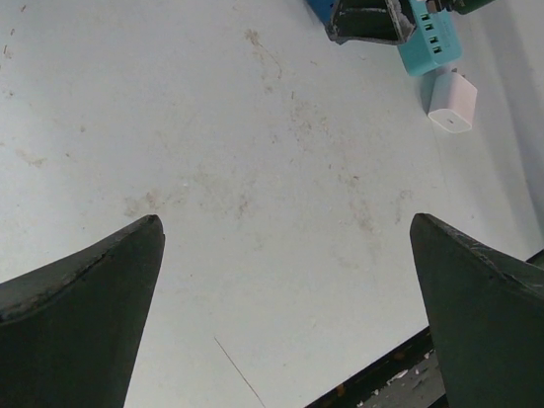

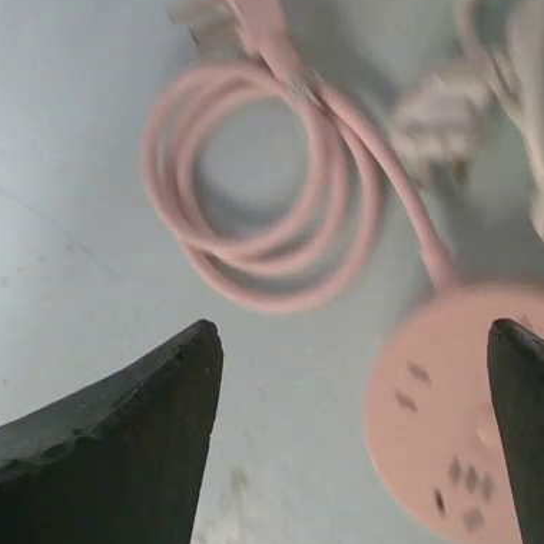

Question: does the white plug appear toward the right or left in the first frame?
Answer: right

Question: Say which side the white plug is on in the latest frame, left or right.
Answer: right

